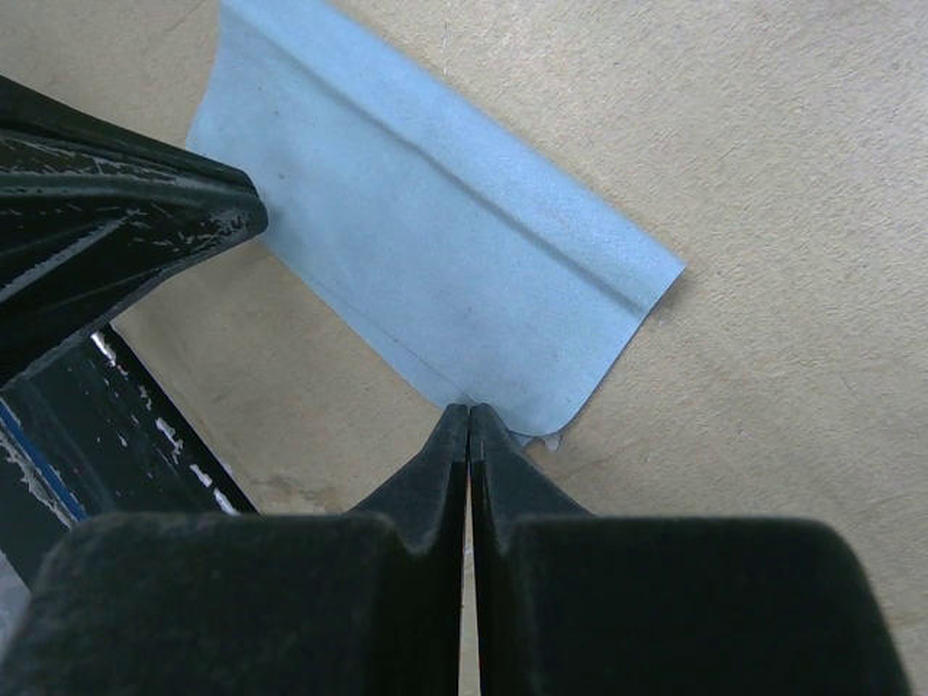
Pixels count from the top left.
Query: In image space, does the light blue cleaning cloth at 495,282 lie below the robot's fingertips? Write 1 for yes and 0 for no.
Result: 0
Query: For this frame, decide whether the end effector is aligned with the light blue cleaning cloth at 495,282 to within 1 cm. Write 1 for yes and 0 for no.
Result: 0
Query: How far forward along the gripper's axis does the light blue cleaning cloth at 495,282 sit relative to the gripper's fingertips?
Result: 0.023 m
